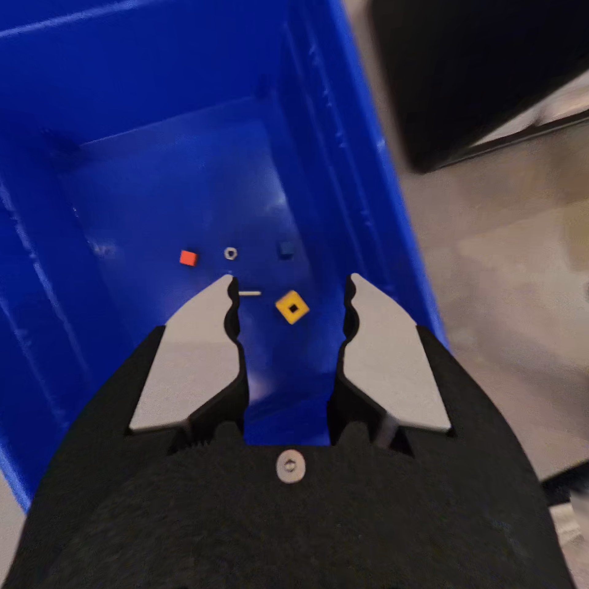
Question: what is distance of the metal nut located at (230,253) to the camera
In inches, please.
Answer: 8.2

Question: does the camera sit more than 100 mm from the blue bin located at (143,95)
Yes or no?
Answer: Yes

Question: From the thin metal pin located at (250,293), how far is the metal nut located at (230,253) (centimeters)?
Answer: 3.8

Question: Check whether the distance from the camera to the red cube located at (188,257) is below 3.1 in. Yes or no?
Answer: No

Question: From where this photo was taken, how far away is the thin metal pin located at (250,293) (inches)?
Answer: 8.2

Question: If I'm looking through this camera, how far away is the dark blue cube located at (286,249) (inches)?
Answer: 8.1

